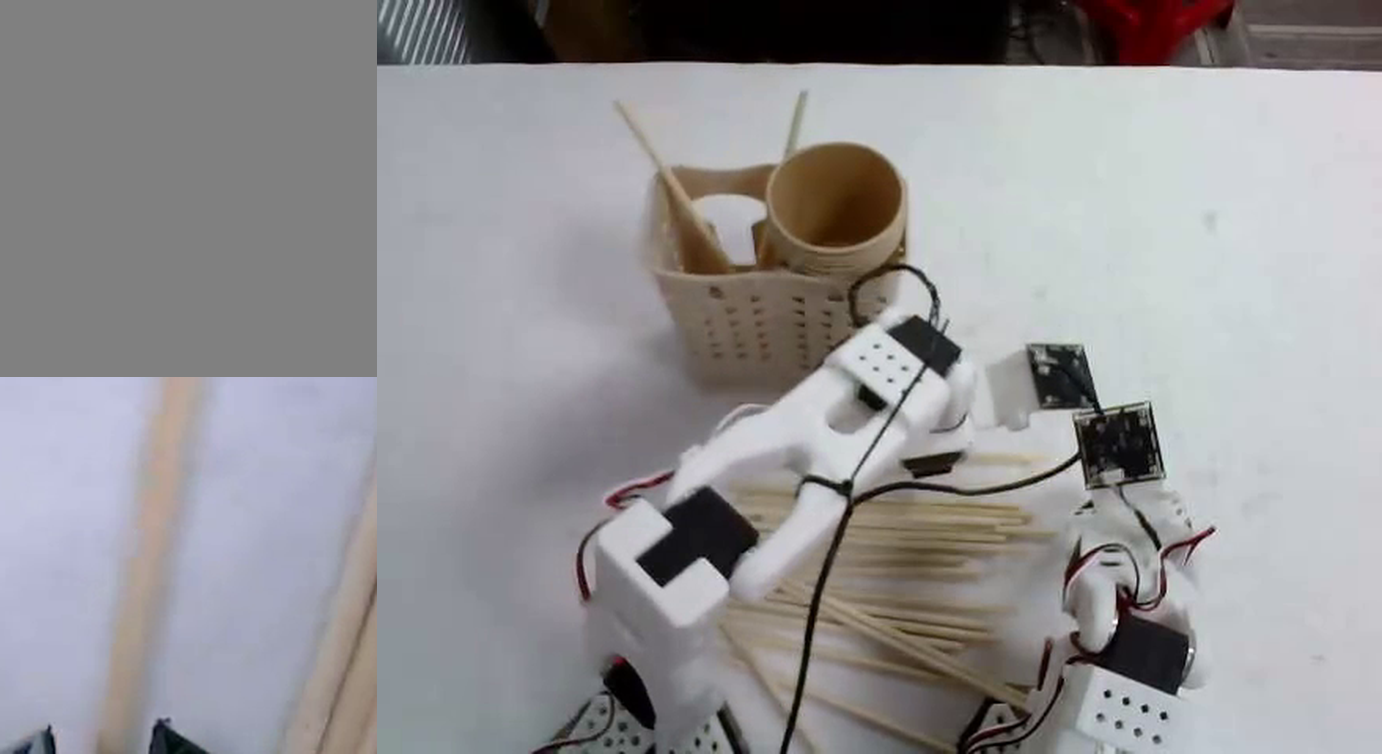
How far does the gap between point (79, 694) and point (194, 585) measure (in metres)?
0.028

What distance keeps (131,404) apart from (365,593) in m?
0.047

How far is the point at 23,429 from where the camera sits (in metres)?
0.125

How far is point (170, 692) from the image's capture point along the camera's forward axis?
137mm

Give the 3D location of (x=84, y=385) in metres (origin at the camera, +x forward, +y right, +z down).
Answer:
(0.123, -0.016, -0.027)

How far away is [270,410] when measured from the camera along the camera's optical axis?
0.125 m

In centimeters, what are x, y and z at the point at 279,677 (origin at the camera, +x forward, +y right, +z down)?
(13.6, 1.5, 1.9)

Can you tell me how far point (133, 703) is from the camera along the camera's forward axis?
13.7cm

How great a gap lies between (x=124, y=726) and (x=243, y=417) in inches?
2.19

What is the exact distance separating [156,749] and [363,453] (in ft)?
0.185

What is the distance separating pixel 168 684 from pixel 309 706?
2.4 centimetres

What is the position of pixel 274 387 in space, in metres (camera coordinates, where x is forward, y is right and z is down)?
(0.124, 0.013, -0.026)

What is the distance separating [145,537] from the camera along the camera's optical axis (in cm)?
12.9

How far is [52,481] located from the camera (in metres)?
0.127

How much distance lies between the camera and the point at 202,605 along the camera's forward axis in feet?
0.435

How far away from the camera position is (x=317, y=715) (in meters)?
0.138

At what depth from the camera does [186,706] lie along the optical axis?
138mm

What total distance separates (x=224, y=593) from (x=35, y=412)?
42mm
